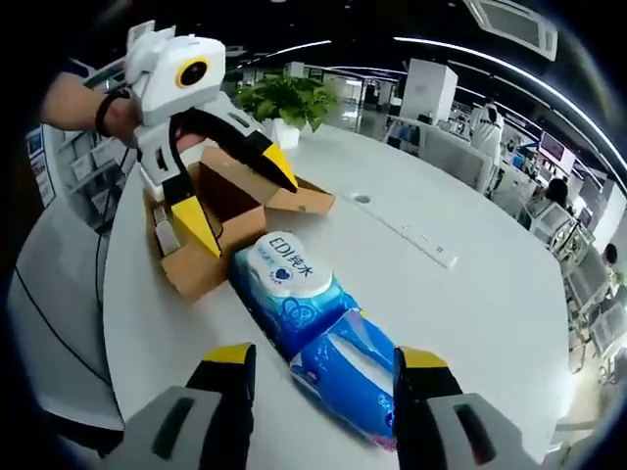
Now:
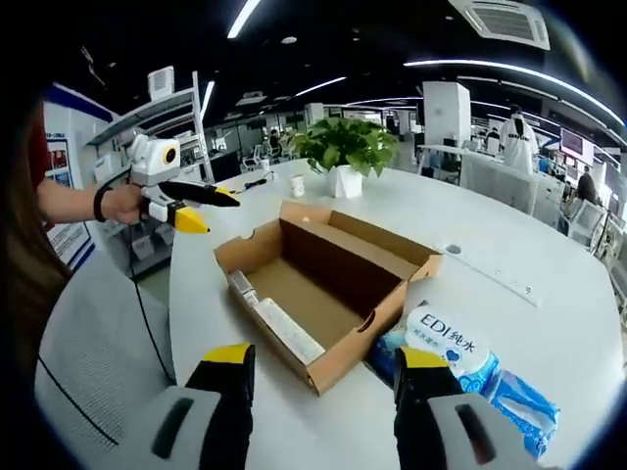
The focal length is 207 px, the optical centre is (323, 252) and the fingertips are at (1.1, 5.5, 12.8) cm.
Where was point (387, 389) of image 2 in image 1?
[241, 305]
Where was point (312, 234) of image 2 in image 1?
[216, 173]
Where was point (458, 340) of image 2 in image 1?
[296, 262]
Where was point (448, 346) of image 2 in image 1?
[283, 265]
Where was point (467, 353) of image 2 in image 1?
[300, 276]
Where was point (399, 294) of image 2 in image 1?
[256, 217]
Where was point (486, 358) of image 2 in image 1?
[324, 287]
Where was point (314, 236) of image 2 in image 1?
[218, 175]
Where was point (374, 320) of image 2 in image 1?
[225, 235]
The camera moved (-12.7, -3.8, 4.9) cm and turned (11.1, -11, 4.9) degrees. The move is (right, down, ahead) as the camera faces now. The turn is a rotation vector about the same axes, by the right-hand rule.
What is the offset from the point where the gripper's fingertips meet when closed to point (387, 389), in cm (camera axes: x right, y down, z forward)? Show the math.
Same point in image 1: (241, 305)
Lens distortion: too large to triangulate
Estimated depth ≈ 19.9 cm
Right of the camera ≈ 7.6 cm
Down from the camera ≈ 16.3 cm
From the fingertips = (right, down, depth) − fingertips = (7.6, 16.3, 19.9) − (1.1, 5.5, 12.8) = (6.5, 10.8, 7.1) cm
Between the fingers? no
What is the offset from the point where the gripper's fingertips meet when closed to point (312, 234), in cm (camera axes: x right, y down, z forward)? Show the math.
Same point in image 1: (216, 173)
Lens distortion: too large to triangulate
Estimated depth ≈ 35.1 cm
Right of the camera = (x − centre x) × depth / focal length = (312 − 323) × 35.1 / 207 = -1.9 cm
Down from the camera = (y − centre y) × depth / focal length = (234 − 252) × 35.1 / 207 = -3.1 cm
From the fingertips = (right, down, depth) − fingertips = (-1.9, -3.1, 35.1) − (1.1, 5.5, 12.8) = (-3.0, -8.6, 22.3) cm
Between the fingers? no
